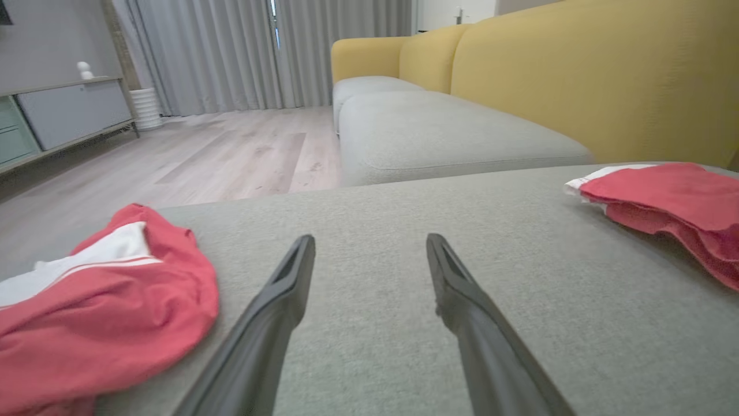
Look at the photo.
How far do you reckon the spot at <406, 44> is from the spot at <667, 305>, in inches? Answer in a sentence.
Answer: It comes to 100.6 inches.
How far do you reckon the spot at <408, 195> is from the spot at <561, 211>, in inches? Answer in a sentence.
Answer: It comes to 6.4 inches.
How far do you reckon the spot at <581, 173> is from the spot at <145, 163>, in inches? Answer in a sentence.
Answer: It comes to 86.9 inches.
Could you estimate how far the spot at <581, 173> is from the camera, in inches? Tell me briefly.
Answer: Close to 15.4 inches.
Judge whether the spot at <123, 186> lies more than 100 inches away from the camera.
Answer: No.
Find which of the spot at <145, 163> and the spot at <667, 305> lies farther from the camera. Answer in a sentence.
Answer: That would be the spot at <145, 163>.
